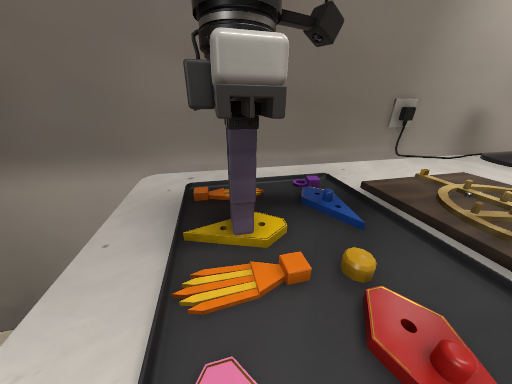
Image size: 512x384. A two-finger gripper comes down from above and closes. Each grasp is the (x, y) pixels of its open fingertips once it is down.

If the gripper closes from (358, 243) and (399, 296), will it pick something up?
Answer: No

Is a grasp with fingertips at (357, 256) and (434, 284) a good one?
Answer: No

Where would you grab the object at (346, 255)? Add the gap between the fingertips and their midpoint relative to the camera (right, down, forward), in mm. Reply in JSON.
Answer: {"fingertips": [[330, 257], [387, 280]], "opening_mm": 51, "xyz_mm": [100, 75, 189]}

